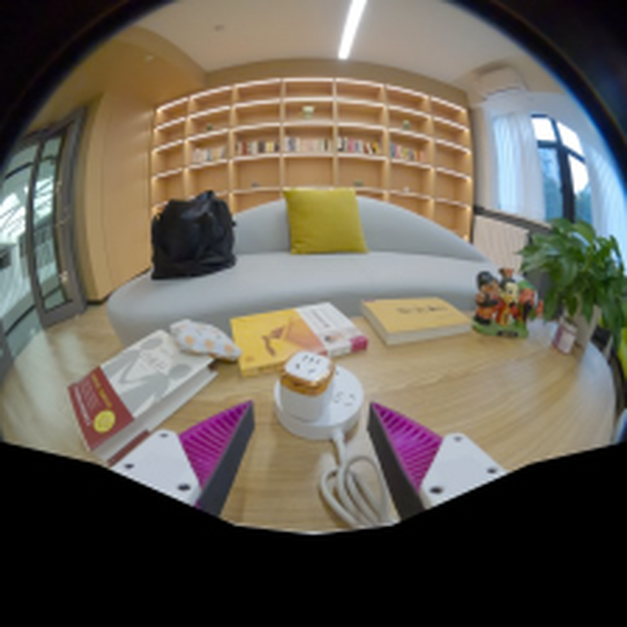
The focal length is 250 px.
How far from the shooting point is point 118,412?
0.609 feet

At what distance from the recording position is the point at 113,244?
5.513ft

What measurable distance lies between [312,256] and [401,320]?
0.78 m

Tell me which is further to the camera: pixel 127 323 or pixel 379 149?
pixel 379 149

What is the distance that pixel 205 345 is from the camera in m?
0.30

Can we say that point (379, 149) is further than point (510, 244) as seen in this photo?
Yes

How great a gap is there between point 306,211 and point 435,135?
2.48m

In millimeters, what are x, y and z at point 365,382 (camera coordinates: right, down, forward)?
(69, 93, 315)

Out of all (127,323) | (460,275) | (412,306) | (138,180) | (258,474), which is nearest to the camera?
(258,474)

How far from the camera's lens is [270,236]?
121.3cm

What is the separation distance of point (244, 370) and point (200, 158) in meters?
2.88

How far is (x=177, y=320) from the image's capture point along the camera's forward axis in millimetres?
642

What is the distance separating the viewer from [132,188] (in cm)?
178.5

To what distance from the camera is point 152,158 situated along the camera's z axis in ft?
6.25

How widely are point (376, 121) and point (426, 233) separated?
1.89 metres

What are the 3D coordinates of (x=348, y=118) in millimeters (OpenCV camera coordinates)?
(386, -2159, 2065)

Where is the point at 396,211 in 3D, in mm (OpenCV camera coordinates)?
(483, -595, 1299)

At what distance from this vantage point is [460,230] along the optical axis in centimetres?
259.4

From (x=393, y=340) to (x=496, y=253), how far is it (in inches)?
104.41

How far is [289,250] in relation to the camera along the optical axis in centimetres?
122.9

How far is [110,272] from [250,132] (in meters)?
2.08

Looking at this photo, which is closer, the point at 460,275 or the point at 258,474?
the point at 258,474

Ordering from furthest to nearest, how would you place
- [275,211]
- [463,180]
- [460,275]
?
[463,180]
[275,211]
[460,275]
